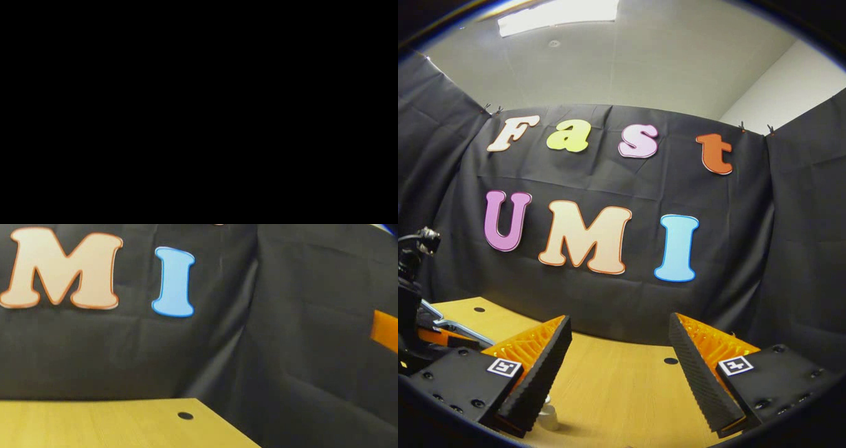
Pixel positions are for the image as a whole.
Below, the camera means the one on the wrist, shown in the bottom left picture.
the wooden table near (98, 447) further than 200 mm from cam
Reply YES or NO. YES
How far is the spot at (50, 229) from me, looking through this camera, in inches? approx. 18.3 in
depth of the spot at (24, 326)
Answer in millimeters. approx. 472 mm
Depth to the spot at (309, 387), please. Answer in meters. approx. 0.749 m
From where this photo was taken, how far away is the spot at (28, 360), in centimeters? approx. 49.3 cm
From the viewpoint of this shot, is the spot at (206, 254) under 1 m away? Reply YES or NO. YES
